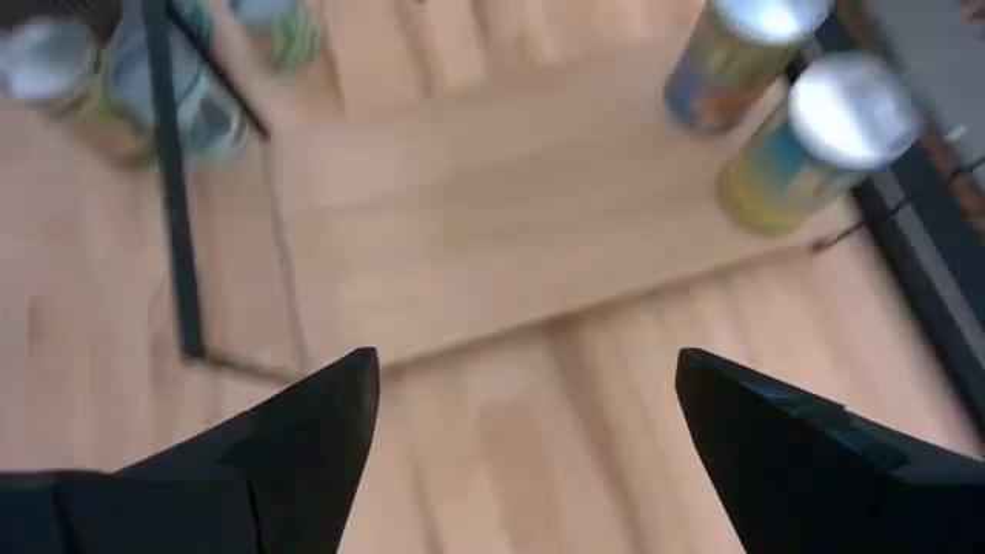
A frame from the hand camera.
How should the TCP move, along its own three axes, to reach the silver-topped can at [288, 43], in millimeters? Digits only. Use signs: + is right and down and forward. -184, -96, 380
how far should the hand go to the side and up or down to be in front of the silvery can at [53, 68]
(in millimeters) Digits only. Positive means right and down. -313, -72
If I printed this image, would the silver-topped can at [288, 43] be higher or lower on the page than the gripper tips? higher
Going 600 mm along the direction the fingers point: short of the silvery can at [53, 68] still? no
